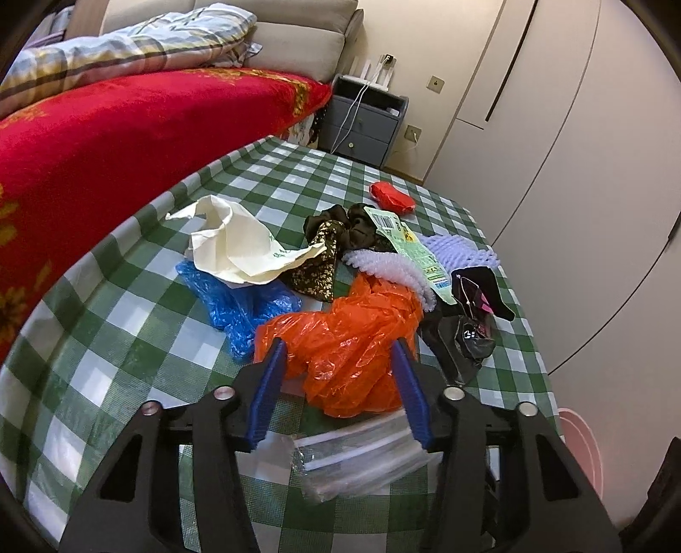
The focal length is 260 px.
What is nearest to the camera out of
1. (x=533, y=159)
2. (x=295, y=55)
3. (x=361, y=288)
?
(x=361, y=288)

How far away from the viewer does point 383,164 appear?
3.687ft

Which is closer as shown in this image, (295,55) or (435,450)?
(435,450)

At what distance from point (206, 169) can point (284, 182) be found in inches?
4.47

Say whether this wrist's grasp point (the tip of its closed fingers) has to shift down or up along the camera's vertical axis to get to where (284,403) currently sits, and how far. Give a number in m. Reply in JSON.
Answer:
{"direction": "down", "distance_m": 0.042}

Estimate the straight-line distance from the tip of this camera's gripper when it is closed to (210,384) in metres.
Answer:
0.084

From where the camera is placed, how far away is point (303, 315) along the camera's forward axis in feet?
0.410

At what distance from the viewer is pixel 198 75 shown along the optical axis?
355mm

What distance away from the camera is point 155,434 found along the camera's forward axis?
0.166 feet

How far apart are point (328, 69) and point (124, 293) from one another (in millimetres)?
1188

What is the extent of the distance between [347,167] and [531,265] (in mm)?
500

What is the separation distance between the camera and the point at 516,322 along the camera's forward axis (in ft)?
0.944

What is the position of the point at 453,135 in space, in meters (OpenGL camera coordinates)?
(0.601, 0.766, -1.166)

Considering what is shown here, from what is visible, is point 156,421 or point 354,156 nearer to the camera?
point 156,421

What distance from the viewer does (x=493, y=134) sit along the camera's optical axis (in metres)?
0.780

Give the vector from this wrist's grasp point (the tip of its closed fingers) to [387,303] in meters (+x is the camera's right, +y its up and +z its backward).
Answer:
(0.026, 0.020, -0.012)

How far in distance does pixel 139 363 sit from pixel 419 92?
5.219 ft

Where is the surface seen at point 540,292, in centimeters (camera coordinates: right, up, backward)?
(46.1, -3.4, -47.8)

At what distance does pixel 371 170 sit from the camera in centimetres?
51.8

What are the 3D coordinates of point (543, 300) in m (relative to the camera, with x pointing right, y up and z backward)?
(0.457, -0.051, -0.460)

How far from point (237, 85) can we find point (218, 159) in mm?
180

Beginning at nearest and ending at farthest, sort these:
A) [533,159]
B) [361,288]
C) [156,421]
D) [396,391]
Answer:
[156,421], [396,391], [361,288], [533,159]

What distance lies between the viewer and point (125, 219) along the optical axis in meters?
0.170

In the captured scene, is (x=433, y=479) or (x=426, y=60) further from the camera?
(x=426, y=60)

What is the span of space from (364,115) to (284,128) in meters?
0.575

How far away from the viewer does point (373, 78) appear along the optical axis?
1113 mm

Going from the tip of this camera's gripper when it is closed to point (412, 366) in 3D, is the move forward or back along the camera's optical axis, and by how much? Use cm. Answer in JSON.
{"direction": "back", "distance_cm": 3.4}
